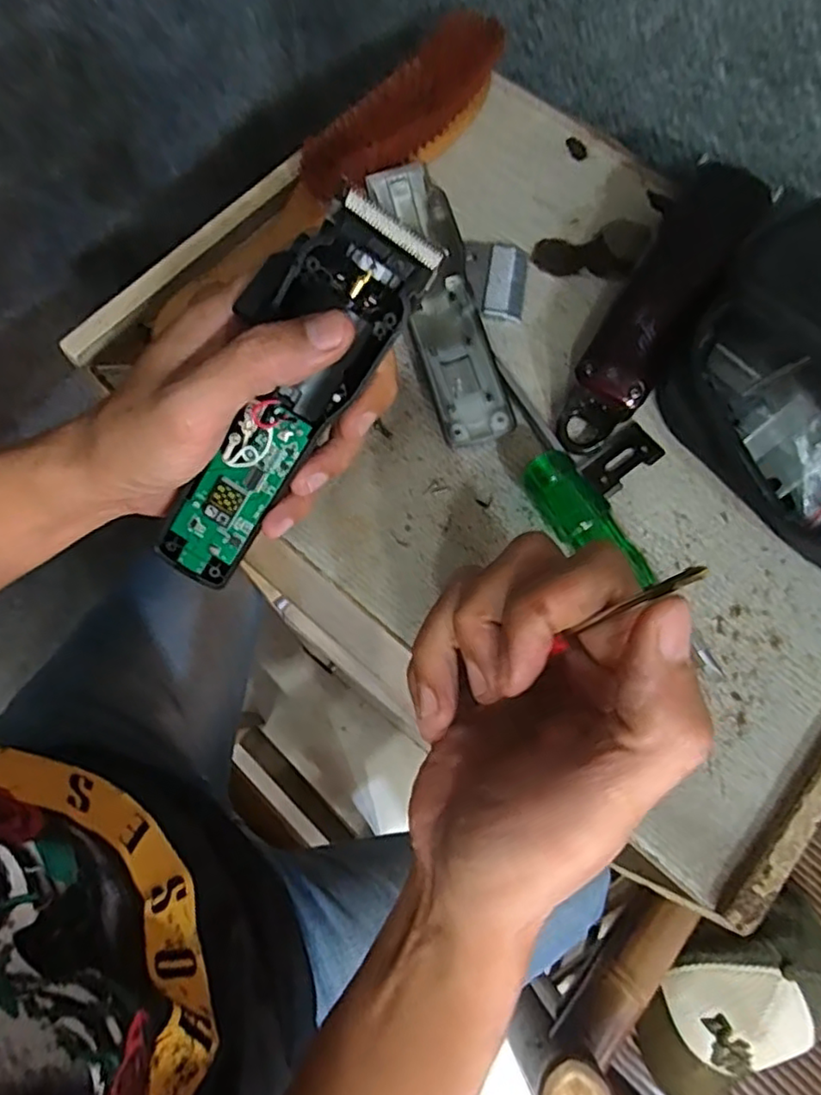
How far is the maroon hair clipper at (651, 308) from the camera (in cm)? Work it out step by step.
Opposite edges: (744, 169), (561, 446)
Physical size: about 15.6 cm
Size in pixels = sqrt((744 - 561)^2 + (446 - 169)^2) = 332 px
Focal length: about 640 px
Distance = focal length * physical size / size in pixels = 640 * 15.6 / 332 = 30.1 cm
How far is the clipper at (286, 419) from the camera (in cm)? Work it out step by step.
Opposite edges: (392, 218), (158, 552)
Physical size: about 16.3 cm
Size in pixels = sqrt((392 - 158)^2 + (552 - 218)^2) = 408 px
Distance = focal length * physical size / size in pixels = 640 * 16.3 / 408 = 25.6 cm
